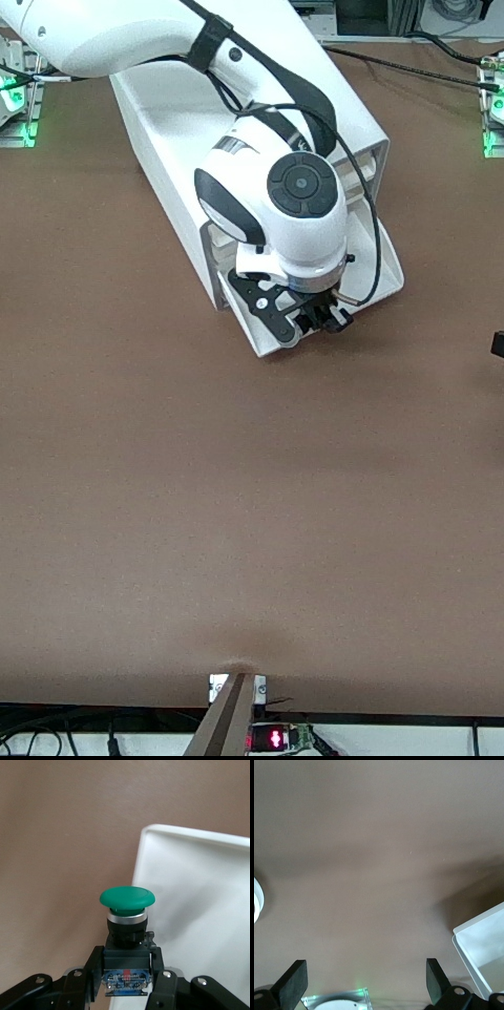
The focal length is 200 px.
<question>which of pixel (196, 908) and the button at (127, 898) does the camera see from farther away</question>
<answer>That's pixel (196, 908).</answer>
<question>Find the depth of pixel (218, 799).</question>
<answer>I'd estimate 228 millimeters.</answer>
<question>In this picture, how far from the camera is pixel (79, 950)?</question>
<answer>About 298 millimeters from the camera.</answer>
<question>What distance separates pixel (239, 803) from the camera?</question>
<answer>About 226 millimeters.</answer>
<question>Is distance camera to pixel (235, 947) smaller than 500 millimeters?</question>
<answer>Yes</answer>
